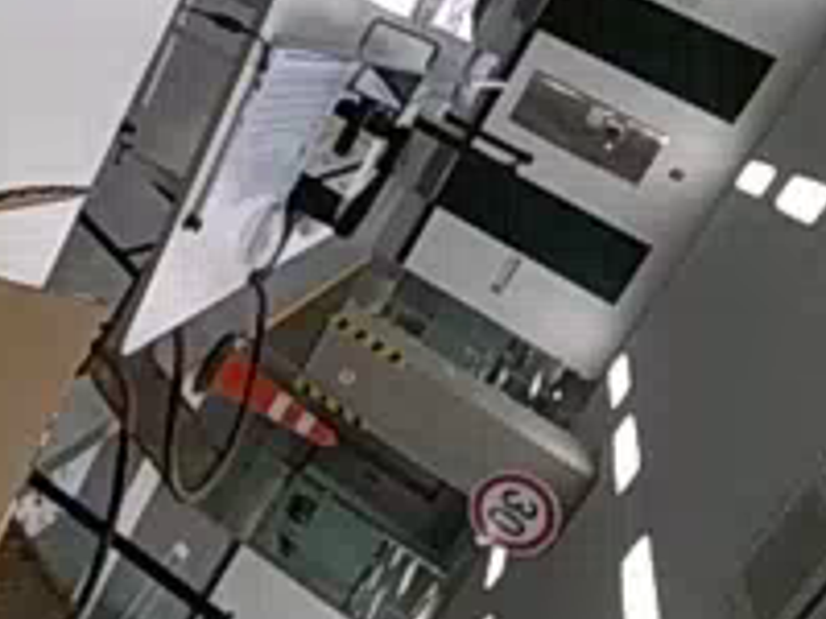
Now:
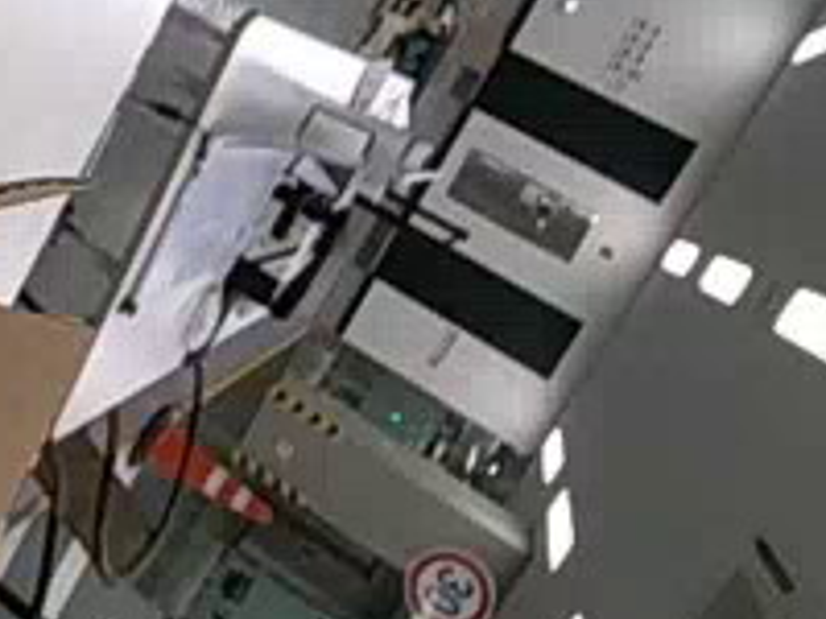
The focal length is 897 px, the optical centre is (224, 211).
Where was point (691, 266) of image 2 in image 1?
[767, 186]
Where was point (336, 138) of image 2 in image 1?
[400, 49]
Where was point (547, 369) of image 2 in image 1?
[613, 294]
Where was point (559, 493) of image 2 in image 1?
[625, 417]
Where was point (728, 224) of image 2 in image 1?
[809, 142]
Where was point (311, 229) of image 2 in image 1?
[375, 145]
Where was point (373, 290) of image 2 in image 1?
[435, 217]
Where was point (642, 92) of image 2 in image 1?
[717, 6]
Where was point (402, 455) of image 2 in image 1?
[465, 382]
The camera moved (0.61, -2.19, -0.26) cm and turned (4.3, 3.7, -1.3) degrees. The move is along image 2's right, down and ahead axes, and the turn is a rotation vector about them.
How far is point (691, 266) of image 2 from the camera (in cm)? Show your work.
In image 1: (767, 186)
Lens distortion: small
With the camera's turn undone = (767, 186) rotated by (-4.3, -3.7, 1.3) degrees = (691, 264)
Disparity in y = 264 - 266 = -2 px, too small to triangulate
Estimated depth ≈ 778.3 cm
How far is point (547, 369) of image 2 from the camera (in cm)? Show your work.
In image 1: (613, 294)
Lens distortion: small
With the camera's turn undone = (613, 294) rotated by (-4.3, -3.7, 1.3) degrees = (547, 368)
Disparity in y = 368 - 369 = -1 px, too small to triangulate
Estimated depth ≈ 928.7 cm
